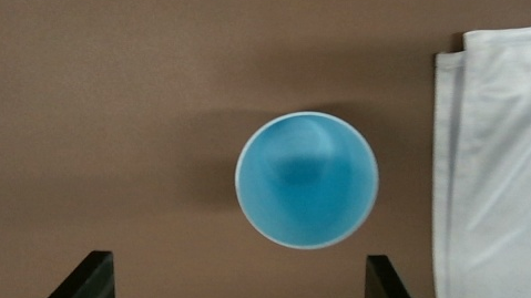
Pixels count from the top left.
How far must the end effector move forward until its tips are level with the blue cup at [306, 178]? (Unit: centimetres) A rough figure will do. 15 cm along the approach axis.
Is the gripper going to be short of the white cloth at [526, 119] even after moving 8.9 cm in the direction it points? Yep
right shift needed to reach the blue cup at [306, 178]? Yep
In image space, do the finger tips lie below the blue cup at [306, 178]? Yep.
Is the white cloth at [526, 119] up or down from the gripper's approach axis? The gripper should go up.
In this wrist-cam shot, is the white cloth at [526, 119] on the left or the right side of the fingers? For the white cloth at [526, 119], it's right.
